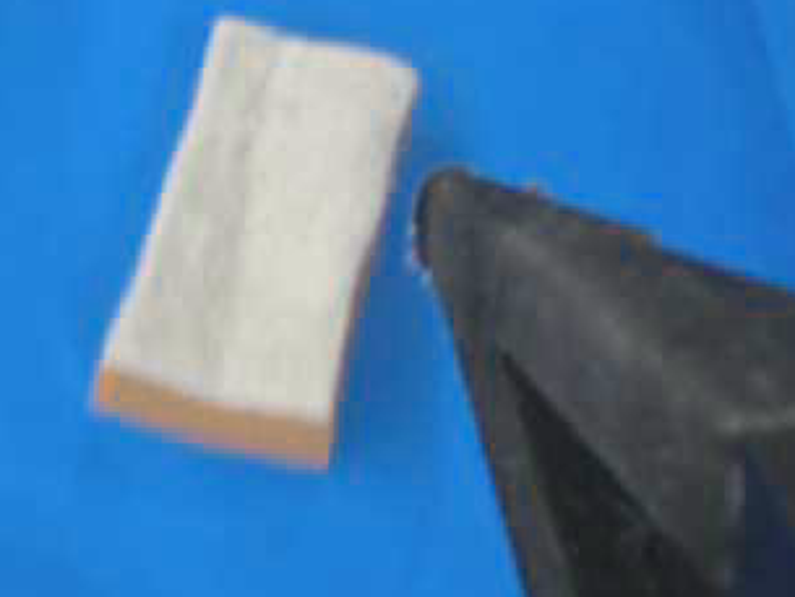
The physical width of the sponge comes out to 5 cm.
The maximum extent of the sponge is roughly 11 cm.
